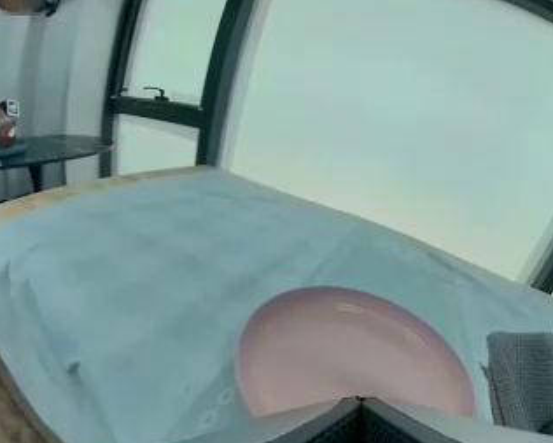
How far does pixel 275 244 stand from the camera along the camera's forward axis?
0.508 metres

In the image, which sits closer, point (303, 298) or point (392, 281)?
point (303, 298)

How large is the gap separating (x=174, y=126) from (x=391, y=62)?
3.830 ft

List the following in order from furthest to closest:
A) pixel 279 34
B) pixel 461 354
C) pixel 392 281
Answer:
pixel 279 34 > pixel 392 281 > pixel 461 354

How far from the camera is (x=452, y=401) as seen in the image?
19.0 centimetres

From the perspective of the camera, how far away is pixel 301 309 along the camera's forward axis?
31.4 cm

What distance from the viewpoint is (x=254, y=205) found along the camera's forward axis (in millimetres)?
704

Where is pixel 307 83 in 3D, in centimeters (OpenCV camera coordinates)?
(10.6, -60.2, 112.1)

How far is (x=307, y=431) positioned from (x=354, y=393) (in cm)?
19.2

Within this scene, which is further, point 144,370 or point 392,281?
point 392,281

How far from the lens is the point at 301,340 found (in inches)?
10.85

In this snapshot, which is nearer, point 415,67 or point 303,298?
point 303,298

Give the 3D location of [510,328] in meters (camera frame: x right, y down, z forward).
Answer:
(0.428, 0.193, 0.339)

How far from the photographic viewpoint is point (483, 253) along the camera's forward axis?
2.838 ft

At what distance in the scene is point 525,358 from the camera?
80 millimetres

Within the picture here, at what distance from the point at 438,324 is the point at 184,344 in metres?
0.355

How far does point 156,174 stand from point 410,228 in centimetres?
94.7

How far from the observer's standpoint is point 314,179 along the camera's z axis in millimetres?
1191

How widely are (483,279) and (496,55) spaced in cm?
87.3

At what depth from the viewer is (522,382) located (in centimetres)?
7.5

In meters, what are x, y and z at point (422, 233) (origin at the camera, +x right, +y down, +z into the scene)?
(0.602, 0.038, 0.991)

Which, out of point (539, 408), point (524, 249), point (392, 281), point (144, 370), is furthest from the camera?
point (524, 249)

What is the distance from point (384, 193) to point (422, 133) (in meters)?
0.289
